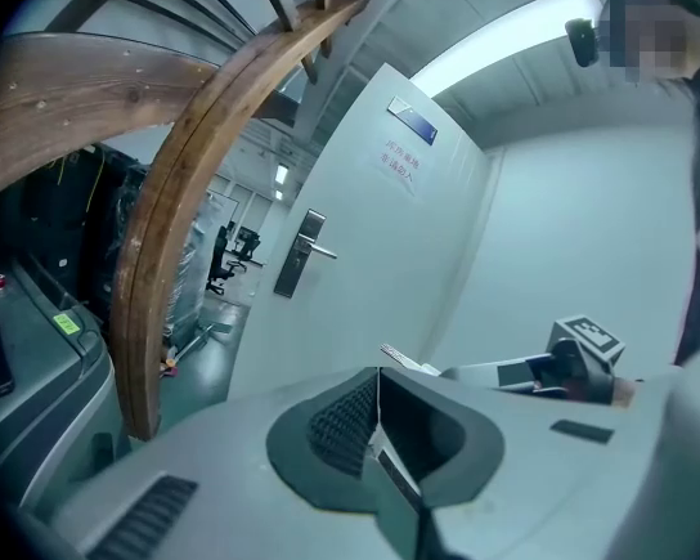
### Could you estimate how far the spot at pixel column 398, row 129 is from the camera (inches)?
28.9 in.

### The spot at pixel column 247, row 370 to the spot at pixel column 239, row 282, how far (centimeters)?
397.9 cm.

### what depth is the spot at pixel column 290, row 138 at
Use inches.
94.8 in.

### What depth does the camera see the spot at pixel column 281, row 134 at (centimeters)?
237.3 cm.

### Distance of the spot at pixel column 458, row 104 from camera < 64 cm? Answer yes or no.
No.

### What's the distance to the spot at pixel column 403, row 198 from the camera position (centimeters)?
80.8 cm.

